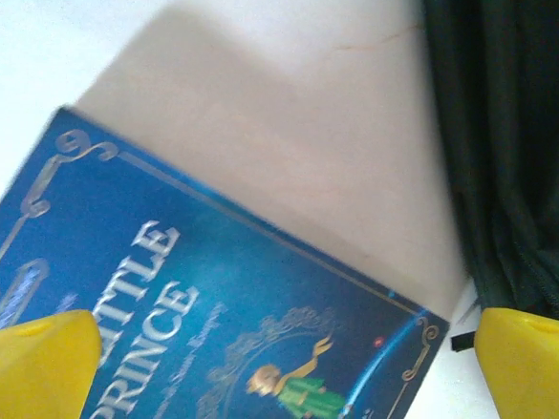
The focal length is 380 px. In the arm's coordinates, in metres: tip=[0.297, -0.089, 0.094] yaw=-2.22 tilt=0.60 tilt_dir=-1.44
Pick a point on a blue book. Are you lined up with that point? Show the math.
Blue book: at (227, 319)
Where the gripper would land if lowered vertically: (217, 270)
Offset right in the picture ≈ 0.004 m
Offset up in the picture ≈ -0.021 m
Picture right, in the arm's axes = (cos(yaw), sin(yaw)) = (cos(-2.22), sin(-2.22)) = (-0.605, -0.797)
Picture up, in the arm's axes = (-sin(yaw), cos(yaw)) = (0.797, -0.605)
Move = offset right * picture right + offset up * picture up = 0.004 * (-0.605, -0.797) + (-0.021) * (0.797, -0.605) = (-0.019, 0.010) m
Target = tip + move = (0.297, -0.089) + (-0.019, 0.010) = (0.278, -0.079) m
Distance to move = sqrt((-0.019)^2 + 0.010^2) = 0.021 m
Lined up (within 0.02 m)? 0.021 >= 0.02, so no
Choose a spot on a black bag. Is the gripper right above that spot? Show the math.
Black bag: at (505, 20)
Where the gripper would land if lowered vertically: (217, 270)
Offset right in the picture ≈ 0.125 m
Offset up in the picture ≈ 0.108 m
Picture right, in the arm's axes = (cos(yaw), sin(yaw)) = (cos(-2.22), sin(-2.22)) = (-0.605, -0.797)
Picture up, in the arm's axes = (-sin(yaw), cos(yaw)) = (0.797, -0.605)
Move = offset right * picture right + offset up * picture up = 0.125 * (-0.605, -0.797) + 0.108 * (0.797, -0.605) = (0.010, -0.165) m
Target = tip + move = (0.297, -0.089) + (0.010, -0.165) = (0.307, -0.254) m
Distance to move = sqrt(0.010^2 + (-0.165)^2) = 0.165 m
Lined up (within 0.02 m)? 0.165 >= 0.02, so no
